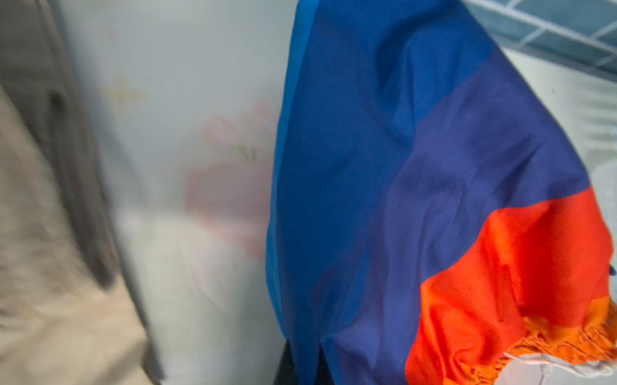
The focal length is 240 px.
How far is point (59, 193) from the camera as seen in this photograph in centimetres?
14.1

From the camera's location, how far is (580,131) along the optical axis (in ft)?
0.955

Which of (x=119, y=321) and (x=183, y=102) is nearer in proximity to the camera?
(x=119, y=321)

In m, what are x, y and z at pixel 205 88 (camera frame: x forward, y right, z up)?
(0.181, -0.078, 0.073)

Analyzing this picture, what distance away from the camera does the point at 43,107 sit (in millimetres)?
145

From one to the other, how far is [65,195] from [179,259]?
77 millimetres

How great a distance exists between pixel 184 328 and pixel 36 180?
126 mm

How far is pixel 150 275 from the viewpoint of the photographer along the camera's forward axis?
0.154 meters

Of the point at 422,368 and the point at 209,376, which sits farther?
the point at 422,368

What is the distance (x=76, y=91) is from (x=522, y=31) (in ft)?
1.363

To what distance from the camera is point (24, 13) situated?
0.501 feet

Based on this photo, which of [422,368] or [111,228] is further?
[422,368]

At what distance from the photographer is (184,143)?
0.171m

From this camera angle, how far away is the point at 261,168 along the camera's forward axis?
184 millimetres

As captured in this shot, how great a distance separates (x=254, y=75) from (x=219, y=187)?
0.292 feet

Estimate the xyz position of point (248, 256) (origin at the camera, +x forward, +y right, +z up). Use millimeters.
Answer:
(173, -46, -46)

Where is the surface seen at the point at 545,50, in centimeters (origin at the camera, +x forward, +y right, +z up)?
(29.7, 27.8, 15.5)

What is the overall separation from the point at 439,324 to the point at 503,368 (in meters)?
0.085

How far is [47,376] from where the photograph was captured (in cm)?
12.8

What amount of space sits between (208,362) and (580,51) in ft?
1.612

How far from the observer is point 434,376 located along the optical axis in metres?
0.186
